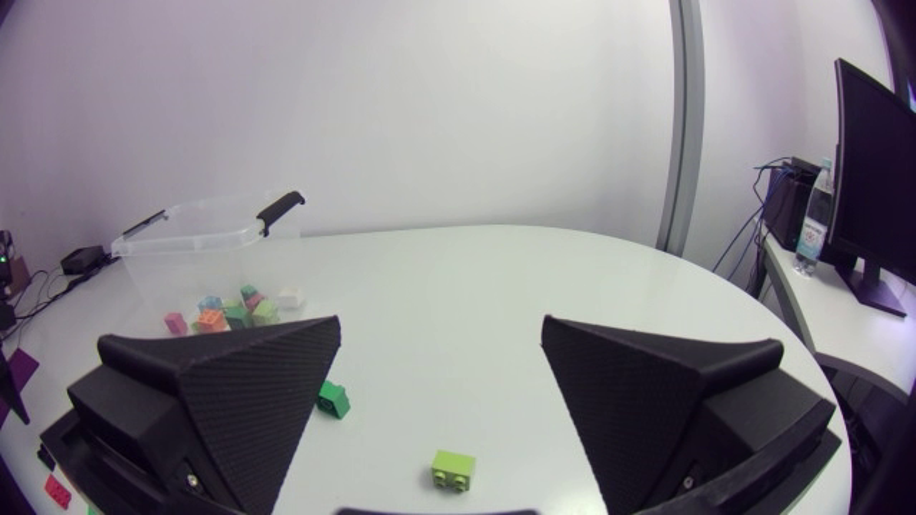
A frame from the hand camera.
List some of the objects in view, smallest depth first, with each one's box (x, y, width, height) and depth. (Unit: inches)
lime green toy brick: [431, 451, 44, 41], 8.0 in
lime green toy brick: [318, 381, 33, 38], 10.6 in
clear plastic bin: [112, 192, 193, 143], 11.4 in
lime green toy brick: [223, 306, 30, 24], 13.1 in
orange toy brick: [198, 309, 30, 24], 13.3 in
pink toy brick: [165, 312, 22, 24], 13.4 in
lime green toy brick: [252, 299, 27, 27], 13.6 in

